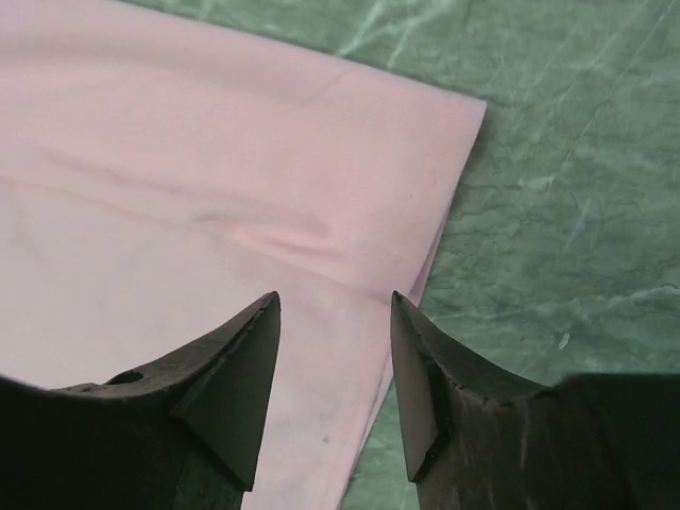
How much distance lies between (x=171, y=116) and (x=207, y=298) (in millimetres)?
102

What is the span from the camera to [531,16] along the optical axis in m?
0.196

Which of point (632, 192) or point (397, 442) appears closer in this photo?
point (632, 192)

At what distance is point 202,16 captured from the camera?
214mm

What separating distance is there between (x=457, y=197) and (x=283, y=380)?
143 millimetres

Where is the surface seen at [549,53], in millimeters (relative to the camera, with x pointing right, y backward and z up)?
(96, -198, 95)

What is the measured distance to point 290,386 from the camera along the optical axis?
0.244 m

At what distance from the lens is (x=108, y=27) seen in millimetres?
220

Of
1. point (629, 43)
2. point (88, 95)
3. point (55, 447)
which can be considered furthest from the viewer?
point (88, 95)

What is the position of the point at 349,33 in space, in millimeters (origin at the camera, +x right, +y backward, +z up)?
(0, -207, 110)

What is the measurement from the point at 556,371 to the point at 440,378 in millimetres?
180

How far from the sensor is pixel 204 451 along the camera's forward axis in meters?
0.075

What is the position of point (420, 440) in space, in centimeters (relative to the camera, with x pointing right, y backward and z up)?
(1.5, -8.7, -3.9)

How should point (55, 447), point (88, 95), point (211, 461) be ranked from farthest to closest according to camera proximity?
point (88, 95), point (211, 461), point (55, 447)

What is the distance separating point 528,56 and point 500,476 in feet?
0.670

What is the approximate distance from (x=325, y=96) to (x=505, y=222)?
11.2cm

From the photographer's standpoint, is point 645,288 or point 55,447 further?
point 645,288

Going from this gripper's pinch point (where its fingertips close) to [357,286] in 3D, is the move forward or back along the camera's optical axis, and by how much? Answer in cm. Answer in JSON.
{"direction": "forward", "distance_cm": 7.9}

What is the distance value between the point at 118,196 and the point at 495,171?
20.7 centimetres

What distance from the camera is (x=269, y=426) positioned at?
9.83 inches

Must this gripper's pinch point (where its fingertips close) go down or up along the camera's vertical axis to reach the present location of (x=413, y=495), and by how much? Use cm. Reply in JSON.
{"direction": "down", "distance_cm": 3.8}

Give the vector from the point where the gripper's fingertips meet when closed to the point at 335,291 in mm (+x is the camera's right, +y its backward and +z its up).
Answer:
(-2, -81, -3)

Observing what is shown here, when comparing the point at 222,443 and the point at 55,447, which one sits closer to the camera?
the point at 55,447

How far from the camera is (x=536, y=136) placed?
8.06 inches

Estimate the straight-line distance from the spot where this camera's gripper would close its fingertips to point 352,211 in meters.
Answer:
0.083

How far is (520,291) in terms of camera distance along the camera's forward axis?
0.218m

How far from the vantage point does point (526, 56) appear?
0.654 feet
